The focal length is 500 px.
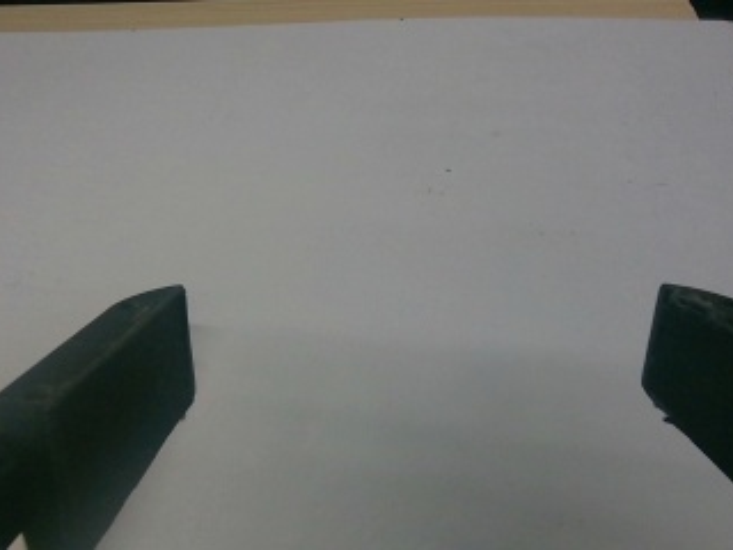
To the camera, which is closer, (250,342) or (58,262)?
(250,342)

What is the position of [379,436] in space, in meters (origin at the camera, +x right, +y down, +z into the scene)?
(0.004, 0.050, 0.154)

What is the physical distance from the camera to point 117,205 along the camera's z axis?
0.239 metres

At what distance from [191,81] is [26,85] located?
11.7cm

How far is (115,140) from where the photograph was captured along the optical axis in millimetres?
274

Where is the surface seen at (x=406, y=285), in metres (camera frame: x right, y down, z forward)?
(0.015, 0.004, 0.189)

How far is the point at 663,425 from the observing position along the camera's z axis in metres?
0.146

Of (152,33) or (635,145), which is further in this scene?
(152,33)

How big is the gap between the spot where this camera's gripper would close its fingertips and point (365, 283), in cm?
8.0

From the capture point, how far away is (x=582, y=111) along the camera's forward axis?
0.243 m

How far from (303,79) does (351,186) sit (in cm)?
10.4

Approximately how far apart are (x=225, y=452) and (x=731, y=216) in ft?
0.674

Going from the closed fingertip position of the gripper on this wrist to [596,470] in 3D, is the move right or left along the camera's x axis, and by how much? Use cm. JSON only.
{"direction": "right", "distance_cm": 5.6}

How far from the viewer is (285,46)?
32.0 centimetres

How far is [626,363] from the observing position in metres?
0.159

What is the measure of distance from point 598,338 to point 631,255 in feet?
0.133

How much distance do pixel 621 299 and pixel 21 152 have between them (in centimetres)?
31.0

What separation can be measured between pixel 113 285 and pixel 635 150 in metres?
0.234

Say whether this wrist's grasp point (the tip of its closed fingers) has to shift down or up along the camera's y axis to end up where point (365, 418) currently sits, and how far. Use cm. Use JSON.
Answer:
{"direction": "down", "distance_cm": 3.9}

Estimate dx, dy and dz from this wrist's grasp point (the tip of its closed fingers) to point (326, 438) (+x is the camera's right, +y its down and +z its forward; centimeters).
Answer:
(-2.2, 4.5, 4.3)

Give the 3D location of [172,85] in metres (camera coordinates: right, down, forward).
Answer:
(-0.119, -0.116, 0.305)

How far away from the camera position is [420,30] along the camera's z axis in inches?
12.38

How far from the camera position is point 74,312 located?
0.199 meters

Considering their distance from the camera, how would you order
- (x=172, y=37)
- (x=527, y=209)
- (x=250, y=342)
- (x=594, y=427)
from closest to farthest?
(x=594, y=427)
(x=250, y=342)
(x=527, y=209)
(x=172, y=37)

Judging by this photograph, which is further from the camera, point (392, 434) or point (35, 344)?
point (35, 344)

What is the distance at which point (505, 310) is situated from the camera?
177mm

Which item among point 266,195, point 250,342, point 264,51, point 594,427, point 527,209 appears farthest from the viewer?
point 264,51
